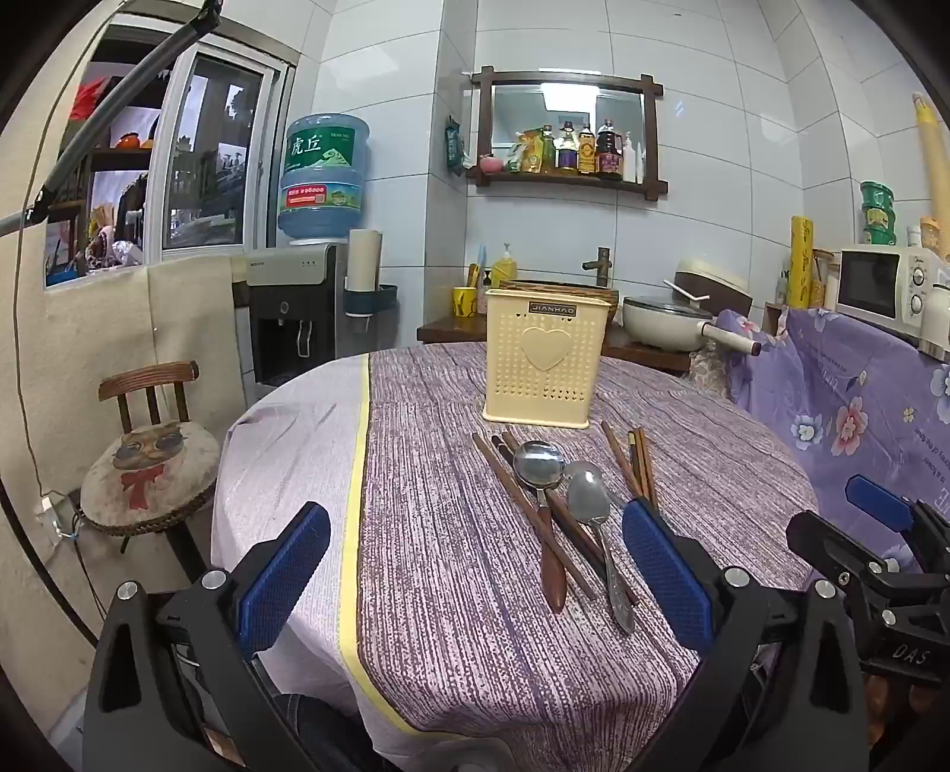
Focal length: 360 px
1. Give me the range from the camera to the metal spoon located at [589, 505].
Approximately 278 mm.
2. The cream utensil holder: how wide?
Approximately 130 mm.
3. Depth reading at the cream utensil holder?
Approximately 410 mm.
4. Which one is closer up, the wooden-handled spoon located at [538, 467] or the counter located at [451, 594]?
The counter.
